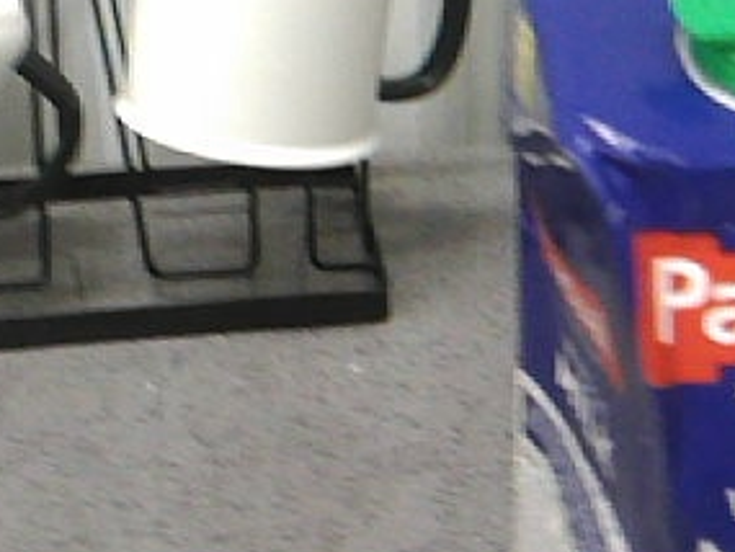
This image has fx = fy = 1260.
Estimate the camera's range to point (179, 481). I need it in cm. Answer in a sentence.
The estimated depth of point (179, 481) from the camera is 40.3 centimetres.
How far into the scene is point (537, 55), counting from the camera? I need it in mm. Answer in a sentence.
From the viewpoint of this photo, point (537, 55) is 180 millimetres away.
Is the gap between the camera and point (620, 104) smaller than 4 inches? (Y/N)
N
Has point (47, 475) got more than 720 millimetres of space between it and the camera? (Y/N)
N
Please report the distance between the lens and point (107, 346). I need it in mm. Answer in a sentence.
The distance between the lens and point (107, 346) is 471 millimetres.
